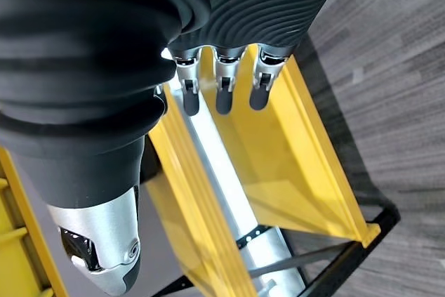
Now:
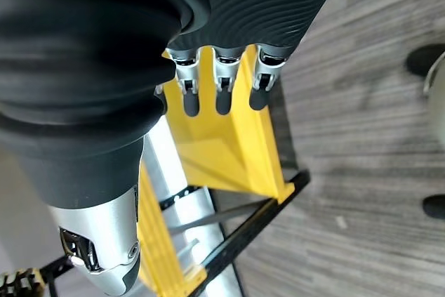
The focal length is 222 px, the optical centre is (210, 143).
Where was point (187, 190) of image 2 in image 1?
[258, 230]
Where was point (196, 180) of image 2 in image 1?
[266, 220]
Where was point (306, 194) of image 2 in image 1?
[397, 233]
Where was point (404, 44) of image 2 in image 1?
out of view
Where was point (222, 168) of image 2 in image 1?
[294, 208]
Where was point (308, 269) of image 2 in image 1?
out of view
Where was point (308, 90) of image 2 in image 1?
[378, 124]
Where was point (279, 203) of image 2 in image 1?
[364, 246]
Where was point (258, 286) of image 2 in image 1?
out of view
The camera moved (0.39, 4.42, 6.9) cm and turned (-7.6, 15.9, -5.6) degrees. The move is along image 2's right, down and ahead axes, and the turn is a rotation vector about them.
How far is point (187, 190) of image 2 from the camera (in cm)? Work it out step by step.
Match in image 1: (258, 230)
Lens distortion: small
Without the rotation = (258, 230) rotated by (7.6, -15.9, 5.6) degrees = (188, 197)
Parallax in y = 197 − 190 = 7 px, too small to triangulate
Estimated depth ≈ 90.7 cm
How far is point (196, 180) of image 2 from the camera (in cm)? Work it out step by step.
Match in image 1: (266, 220)
Lens distortion: small
Without the rotation = (266, 220) rotated by (7.6, -15.9, 5.6) degrees = (197, 188)
Parallax in y = 188 − 180 = 8 px, too small to triangulate
Estimated depth ≈ 86.3 cm
